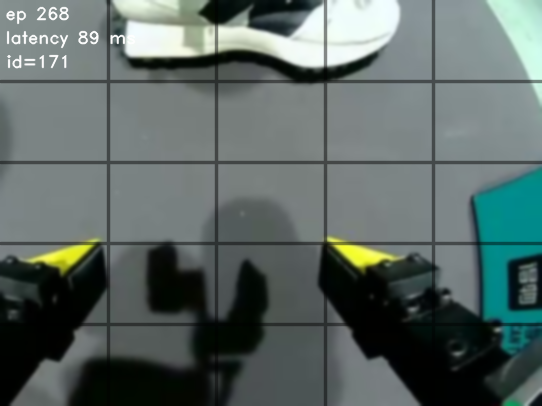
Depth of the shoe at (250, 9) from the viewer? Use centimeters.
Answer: Looks like 19.4 cm.
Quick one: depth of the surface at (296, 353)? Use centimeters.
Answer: It's roughly 22.4 cm from the lens.
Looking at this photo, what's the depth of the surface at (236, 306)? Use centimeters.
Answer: 22.0 cm, roughly.
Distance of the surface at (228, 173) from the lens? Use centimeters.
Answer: 23.7 cm.
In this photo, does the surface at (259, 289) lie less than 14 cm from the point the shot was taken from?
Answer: no
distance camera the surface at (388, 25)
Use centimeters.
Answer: 24.9 cm.
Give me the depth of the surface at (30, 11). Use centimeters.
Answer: Maybe 21.3 cm.
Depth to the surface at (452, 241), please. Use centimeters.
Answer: 27.8 cm or so.
